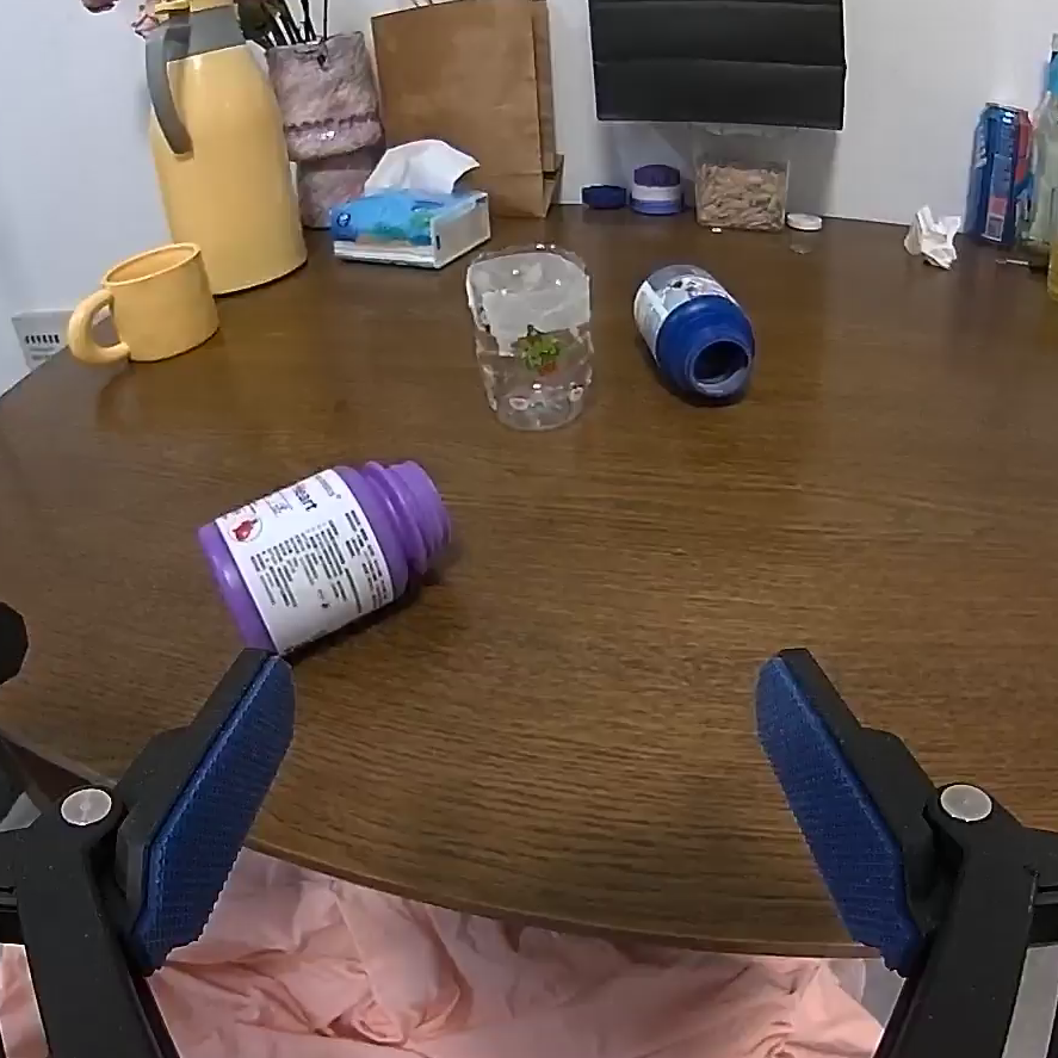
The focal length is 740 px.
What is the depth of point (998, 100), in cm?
64.1
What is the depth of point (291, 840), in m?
0.22
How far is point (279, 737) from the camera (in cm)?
10.5
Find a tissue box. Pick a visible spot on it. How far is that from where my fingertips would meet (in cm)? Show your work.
Where the fingertips would meet: pixel (532, 659), depth ≈ 12.9 cm
Tissue box: pixel (407, 228), depth ≈ 66.7 cm
Forward = object depth − fingertip depth = 66.7 − 12.9 = 53.8 cm
Right of the fingertips ≈ -11.4 cm
Down from the fingertips ≈ -25.3 cm
Total distance = √(forward² + right² + down²) = √(53.8² + (-11.4)² + (-25.3)²) = 60.5 cm
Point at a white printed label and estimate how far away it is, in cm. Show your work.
Pixel: (308, 556)
Opposite edges: (277, 491), (340, 625)
Apparent span = √((340 − 277)² + (625 − 491)²) = 148 px
Actual span ≈ 5.9 cm
Distance = focal length × actual span ÷ apparent span = 740 × 5.9 ÷ 148 = 29.5 cm
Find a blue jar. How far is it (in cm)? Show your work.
Pixel: (692, 325)
Opposite edges: (653, 355), (742, 310)
Apparent span = √((742 − 653)² + (355 − 310)²) = 100 px
Actual span ≈ 6.1 cm
Distance = focal length × actual span ÷ apparent span = 740 × 6.1 ÷ 100 = 45.1 cm
